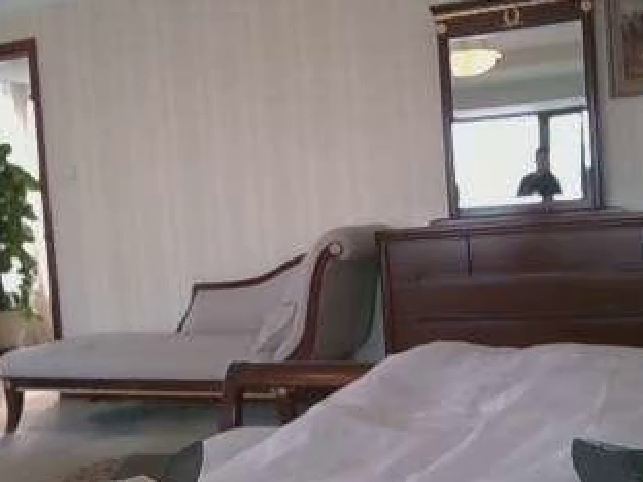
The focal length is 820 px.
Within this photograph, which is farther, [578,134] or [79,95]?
[79,95]

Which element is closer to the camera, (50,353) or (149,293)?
(50,353)

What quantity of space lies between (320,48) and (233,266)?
119.3 centimetres

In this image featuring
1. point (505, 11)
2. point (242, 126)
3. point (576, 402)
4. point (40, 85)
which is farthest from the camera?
point (40, 85)

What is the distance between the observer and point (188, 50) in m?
4.287

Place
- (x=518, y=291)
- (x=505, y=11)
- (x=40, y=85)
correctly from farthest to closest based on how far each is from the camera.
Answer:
1. (x=40, y=85)
2. (x=505, y=11)
3. (x=518, y=291)

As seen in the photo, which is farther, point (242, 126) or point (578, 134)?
point (242, 126)

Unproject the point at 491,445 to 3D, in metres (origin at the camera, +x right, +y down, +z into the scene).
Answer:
(0.228, 0.276, 1.075)

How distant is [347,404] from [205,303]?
2.910 metres

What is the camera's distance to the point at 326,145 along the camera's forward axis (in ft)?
13.239

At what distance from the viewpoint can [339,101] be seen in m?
4.001

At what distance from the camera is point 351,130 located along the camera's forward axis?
398.2cm

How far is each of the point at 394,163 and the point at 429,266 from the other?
707 millimetres

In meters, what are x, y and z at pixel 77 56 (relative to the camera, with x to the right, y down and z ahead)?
(-1.340, -1.012, 4.538)

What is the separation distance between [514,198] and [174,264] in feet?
6.017

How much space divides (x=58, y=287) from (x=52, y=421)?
891 mm

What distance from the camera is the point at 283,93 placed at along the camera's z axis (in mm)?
4104

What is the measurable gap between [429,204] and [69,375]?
6.163 ft

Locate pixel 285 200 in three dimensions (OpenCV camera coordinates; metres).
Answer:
(-0.179, -0.201, 4.130)

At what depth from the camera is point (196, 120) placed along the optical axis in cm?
428.9

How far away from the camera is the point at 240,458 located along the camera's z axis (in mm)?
1099

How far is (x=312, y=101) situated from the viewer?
4051mm

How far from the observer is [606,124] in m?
3.549
